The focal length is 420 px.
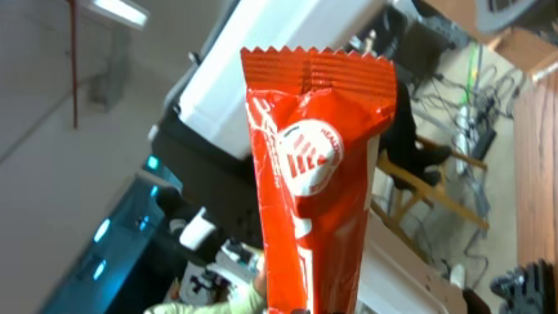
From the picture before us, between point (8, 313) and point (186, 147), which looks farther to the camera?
point (8, 313)

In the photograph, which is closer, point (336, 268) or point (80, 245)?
point (336, 268)

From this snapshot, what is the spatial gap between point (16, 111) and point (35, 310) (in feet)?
5.966

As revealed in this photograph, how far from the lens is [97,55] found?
15.376 ft

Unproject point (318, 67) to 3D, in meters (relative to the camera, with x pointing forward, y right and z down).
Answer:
(0.086, 0.008, -0.018)

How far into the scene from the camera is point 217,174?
27.9 cm

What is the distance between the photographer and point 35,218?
4.255m

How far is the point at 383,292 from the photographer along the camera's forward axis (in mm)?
348

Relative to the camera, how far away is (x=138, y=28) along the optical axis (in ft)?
15.644

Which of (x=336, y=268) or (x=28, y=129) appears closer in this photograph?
(x=336, y=268)

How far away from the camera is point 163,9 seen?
460.5cm

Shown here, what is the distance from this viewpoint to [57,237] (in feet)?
14.016

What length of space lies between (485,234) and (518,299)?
69.25 inches

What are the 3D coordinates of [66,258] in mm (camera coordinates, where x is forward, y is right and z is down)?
(4224, -2036, 984)

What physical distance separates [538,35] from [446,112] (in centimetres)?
301.9

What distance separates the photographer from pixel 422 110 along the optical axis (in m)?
3.402

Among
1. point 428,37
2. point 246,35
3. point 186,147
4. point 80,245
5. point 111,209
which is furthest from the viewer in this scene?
point 111,209

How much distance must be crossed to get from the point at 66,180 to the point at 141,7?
194.0 centimetres

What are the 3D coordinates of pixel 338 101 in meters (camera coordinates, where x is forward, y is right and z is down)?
(0.082, 0.012, -0.011)

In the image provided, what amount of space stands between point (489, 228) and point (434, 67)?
1801mm

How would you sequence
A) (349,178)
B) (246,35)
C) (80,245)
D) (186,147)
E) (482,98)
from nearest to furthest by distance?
(349,178), (246,35), (186,147), (482,98), (80,245)

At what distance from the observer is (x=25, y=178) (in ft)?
14.218
